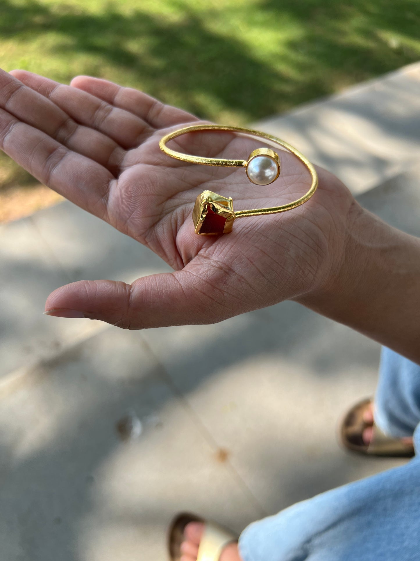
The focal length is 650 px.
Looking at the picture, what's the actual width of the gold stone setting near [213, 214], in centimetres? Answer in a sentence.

Edge to edge, the gold stone setting near [213, 214] spans 1.6 centimetres.

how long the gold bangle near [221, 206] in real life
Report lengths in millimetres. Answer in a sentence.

End to end, the gold bangle near [221, 206] spans about 62 millimetres.

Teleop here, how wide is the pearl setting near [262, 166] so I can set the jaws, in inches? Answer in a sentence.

Width-wise, the pearl setting near [262, 166] comes in at 0.6 inches.

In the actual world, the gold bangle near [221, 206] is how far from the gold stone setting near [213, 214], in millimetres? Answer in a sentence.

The estimated distance from the gold stone setting near [213, 214] to the gold bangle near [221, 206] is 6 millimetres.

